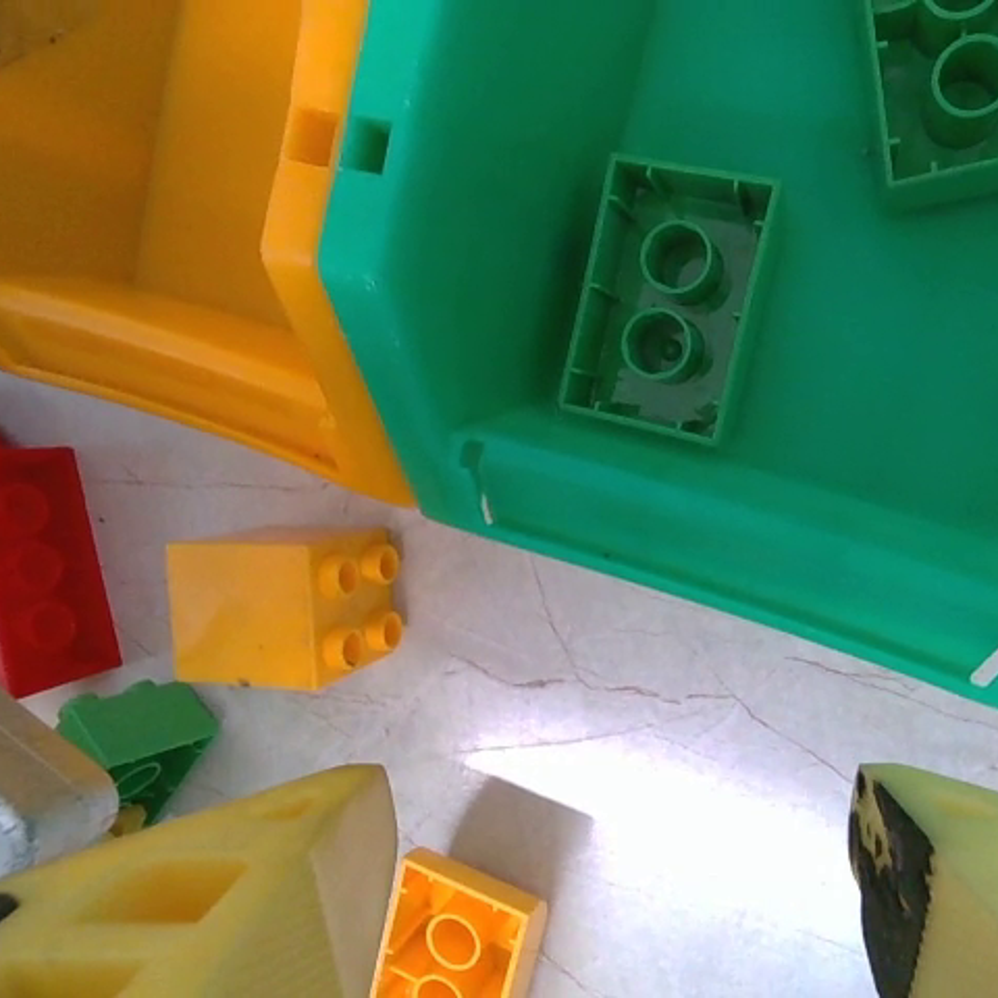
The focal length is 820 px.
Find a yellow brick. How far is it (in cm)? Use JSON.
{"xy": [281, 608], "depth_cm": 17.4}
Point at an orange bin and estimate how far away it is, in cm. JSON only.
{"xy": [144, 165], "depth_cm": 20.4}
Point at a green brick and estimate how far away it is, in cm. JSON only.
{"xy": [980, 77], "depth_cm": 14.3}
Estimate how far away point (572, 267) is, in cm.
16.5
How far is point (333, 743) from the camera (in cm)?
21.1
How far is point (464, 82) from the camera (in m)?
0.109
